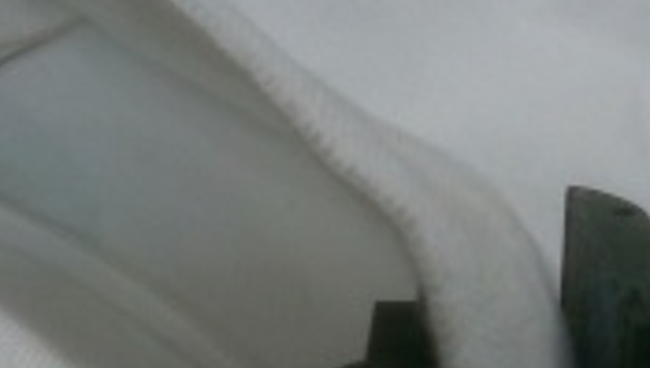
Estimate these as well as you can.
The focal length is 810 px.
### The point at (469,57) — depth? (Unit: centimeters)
17.4 cm.

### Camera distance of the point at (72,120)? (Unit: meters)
0.149 m.

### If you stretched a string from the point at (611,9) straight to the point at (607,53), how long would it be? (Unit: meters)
0.013 m.

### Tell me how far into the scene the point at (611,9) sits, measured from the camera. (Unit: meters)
0.178 m.

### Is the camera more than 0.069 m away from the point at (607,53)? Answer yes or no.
Yes.

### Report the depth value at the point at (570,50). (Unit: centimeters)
17.3 cm.

